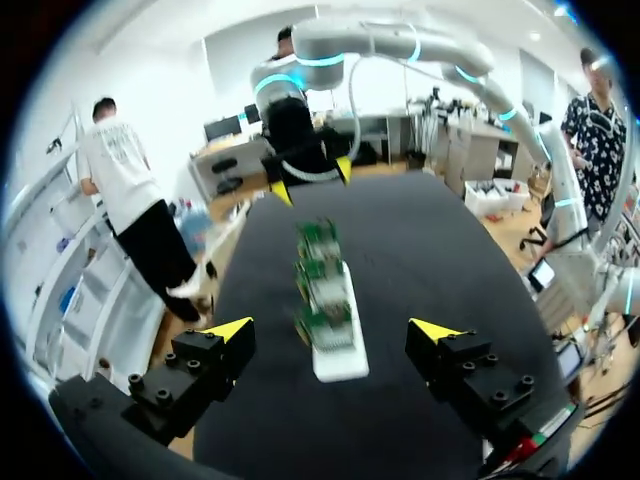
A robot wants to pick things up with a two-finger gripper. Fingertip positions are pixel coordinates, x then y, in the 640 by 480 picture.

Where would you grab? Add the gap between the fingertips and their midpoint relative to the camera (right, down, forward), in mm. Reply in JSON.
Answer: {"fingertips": [[290, 327], [359, 317]], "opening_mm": 78, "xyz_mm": [-6, 87, 221]}

